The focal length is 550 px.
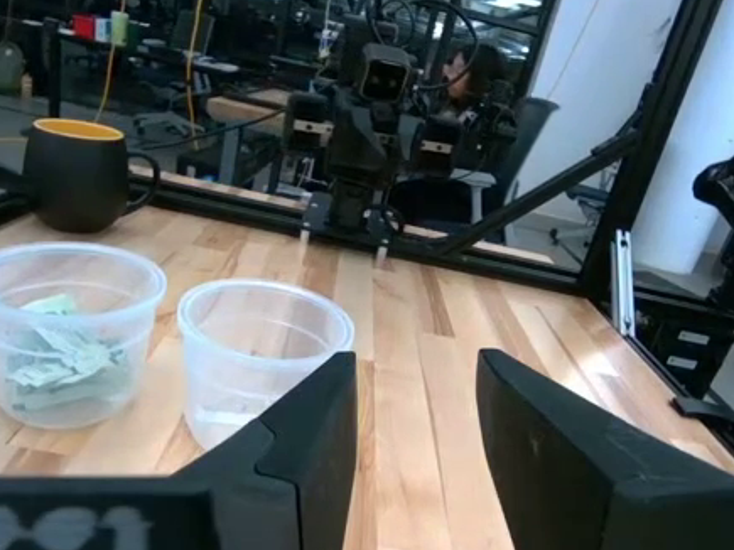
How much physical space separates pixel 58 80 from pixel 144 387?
154.55 inches

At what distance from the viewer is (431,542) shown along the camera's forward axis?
29.9 centimetres

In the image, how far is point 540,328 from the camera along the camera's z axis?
2.063ft

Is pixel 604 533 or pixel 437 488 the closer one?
pixel 604 533

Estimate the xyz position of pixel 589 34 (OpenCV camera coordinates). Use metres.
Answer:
(1.257, -1.356, 3.060)

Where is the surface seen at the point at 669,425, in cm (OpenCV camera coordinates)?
(26.7, 13.4, 47.6)

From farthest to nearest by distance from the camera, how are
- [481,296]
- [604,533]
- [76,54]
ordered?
1. [76,54]
2. [481,296]
3. [604,533]

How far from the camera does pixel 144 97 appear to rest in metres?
3.68

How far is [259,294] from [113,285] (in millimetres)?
95

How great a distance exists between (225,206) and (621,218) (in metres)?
0.53

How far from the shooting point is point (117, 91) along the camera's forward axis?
3682 mm

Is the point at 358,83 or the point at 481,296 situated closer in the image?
the point at 358,83

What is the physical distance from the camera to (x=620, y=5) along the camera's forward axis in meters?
3.00

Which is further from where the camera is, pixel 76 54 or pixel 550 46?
pixel 76 54

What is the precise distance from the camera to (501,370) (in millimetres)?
93

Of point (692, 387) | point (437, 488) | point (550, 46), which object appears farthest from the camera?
point (550, 46)

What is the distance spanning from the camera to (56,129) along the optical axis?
0.56 metres

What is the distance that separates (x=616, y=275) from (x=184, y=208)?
0.58 m

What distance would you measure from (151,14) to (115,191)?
369.9 cm

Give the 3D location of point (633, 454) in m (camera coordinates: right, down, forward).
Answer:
(0.032, 0.021, 0.064)

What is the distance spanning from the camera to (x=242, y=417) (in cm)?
29.8

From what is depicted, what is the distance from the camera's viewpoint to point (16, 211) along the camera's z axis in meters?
0.57

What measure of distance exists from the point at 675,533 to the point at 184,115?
3987mm
